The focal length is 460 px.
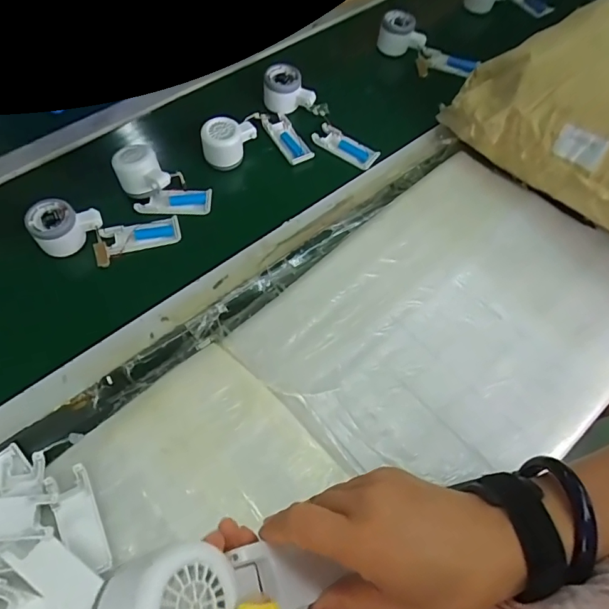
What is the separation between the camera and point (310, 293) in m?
0.593

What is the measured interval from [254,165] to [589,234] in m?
0.506

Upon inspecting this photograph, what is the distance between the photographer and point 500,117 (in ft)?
2.092

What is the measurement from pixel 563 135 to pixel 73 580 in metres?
0.742

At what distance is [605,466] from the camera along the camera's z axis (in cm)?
31.9

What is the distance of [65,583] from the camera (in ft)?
1.359

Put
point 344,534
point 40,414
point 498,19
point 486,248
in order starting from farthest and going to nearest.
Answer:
point 498,19 → point 486,248 → point 40,414 → point 344,534

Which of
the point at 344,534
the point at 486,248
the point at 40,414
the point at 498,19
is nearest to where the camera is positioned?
the point at 344,534

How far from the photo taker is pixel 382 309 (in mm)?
589

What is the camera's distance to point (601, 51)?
57.7 cm

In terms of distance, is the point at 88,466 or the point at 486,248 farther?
the point at 486,248

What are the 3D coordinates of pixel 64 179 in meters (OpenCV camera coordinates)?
(-0.388, -0.201, 0.729)

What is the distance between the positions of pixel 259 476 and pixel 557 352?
0.404 m

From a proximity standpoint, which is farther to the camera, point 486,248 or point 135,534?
point 486,248

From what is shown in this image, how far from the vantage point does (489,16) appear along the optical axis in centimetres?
90.3

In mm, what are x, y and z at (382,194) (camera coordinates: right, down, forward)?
(114, -162, 672)

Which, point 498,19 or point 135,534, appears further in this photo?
point 498,19

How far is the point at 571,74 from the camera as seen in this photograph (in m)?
0.585

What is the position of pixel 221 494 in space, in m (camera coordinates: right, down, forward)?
(-0.087, 0.199, 0.476)

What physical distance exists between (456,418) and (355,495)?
32.8cm

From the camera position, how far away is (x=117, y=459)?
480 millimetres

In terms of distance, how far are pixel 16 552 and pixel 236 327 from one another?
312 millimetres

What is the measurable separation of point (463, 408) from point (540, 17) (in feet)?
2.669
